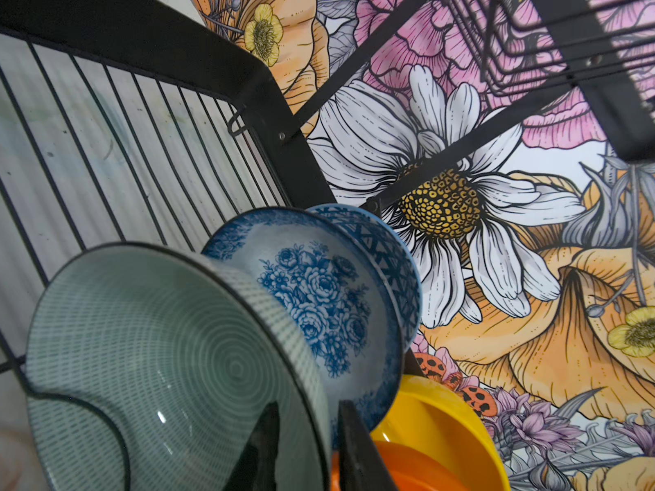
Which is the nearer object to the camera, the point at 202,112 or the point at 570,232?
the point at 202,112

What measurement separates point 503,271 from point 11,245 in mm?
418

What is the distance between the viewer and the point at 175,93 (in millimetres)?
226

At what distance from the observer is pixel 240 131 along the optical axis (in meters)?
0.270

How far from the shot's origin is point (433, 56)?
30.4 cm

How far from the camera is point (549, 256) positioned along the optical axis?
1.053 ft

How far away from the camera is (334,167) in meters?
0.377

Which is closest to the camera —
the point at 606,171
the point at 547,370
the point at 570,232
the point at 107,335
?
the point at 107,335

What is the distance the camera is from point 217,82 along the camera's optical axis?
0.240m

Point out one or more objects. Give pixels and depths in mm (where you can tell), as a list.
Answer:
- pale mint bowl (161, 340)
- white-and-blue floral bowl (307, 289): 178 mm

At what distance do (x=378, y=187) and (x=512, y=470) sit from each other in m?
0.451

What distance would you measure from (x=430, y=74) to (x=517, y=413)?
42.6cm

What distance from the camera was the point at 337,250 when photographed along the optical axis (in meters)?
0.155

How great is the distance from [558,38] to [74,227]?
10.84 inches

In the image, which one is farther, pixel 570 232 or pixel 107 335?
pixel 570 232

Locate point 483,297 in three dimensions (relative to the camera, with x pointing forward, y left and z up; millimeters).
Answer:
(359, -195, -63)

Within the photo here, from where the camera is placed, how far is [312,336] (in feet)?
0.586

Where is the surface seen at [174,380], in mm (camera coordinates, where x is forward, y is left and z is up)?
(119, 71, -58)
